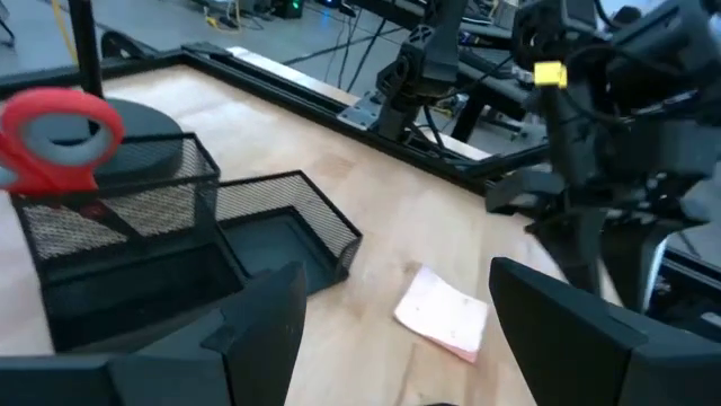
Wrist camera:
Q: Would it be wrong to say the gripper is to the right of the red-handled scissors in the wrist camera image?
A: no
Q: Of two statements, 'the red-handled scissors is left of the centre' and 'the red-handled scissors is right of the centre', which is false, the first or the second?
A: the second
